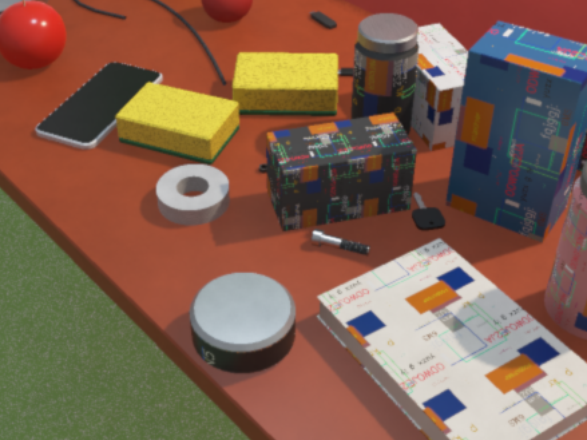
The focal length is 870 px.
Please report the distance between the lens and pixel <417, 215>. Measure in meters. 0.828 m.
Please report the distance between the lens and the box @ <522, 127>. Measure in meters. 0.747 m.
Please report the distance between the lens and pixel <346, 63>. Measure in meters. 1.041 m.
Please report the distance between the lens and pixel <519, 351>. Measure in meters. 0.679 m.
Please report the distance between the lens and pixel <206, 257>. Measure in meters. 0.789 m.
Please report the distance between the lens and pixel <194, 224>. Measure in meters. 0.821 m.
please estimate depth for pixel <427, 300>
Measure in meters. Estimated at 0.718 m.
